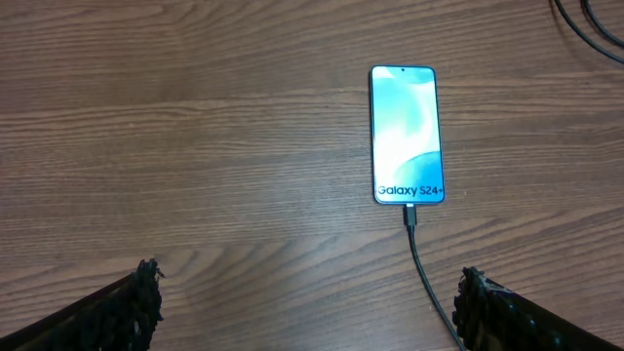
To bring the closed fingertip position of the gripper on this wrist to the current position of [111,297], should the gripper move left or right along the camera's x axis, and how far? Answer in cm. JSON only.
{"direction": "left", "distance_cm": 4.7}

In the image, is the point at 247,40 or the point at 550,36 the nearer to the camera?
the point at 247,40

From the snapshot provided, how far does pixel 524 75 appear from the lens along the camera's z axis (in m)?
0.38

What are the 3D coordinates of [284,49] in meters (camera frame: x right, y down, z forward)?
(-0.033, -0.147, 0.367)

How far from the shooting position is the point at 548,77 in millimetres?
380

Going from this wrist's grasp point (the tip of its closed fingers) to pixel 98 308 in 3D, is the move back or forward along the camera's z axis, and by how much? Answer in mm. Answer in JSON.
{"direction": "back", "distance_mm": 25}

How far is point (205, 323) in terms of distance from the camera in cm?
30.5

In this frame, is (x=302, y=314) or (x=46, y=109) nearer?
(x=302, y=314)

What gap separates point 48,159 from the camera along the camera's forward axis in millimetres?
327

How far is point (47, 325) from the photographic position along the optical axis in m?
0.06

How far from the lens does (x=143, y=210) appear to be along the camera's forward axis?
0.32 metres

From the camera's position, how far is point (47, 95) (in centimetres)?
34.1

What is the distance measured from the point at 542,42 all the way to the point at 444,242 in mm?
283

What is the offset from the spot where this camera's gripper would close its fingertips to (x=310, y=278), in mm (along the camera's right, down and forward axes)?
(-1, 69, 223)

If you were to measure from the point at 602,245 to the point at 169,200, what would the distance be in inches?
18.42

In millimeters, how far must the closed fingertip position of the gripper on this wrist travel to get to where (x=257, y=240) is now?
236

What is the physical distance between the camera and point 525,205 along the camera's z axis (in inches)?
13.65

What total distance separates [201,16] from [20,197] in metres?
0.27

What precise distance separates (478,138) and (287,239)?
0.24m

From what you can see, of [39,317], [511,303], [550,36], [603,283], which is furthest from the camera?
[550,36]

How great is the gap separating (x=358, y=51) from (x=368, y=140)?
111 millimetres

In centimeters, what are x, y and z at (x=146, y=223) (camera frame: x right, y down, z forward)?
(-16.8, 4.8, 32.0)

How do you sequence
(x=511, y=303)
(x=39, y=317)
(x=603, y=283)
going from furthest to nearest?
(x=603, y=283) → (x=39, y=317) → (x=511, y=303)

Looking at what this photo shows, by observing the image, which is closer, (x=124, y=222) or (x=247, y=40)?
(x=124, y=222)

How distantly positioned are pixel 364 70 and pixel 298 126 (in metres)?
0.10

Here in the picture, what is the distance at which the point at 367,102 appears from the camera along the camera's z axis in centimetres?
36.0

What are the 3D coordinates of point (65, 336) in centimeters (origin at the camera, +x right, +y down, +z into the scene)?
(-4.8, 3.1, 6.1)
